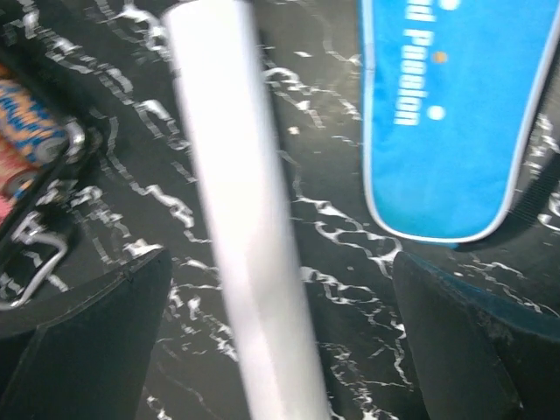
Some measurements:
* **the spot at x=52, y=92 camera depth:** 340 mm
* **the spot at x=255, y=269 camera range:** 274 mm
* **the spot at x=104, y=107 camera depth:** 336 mm
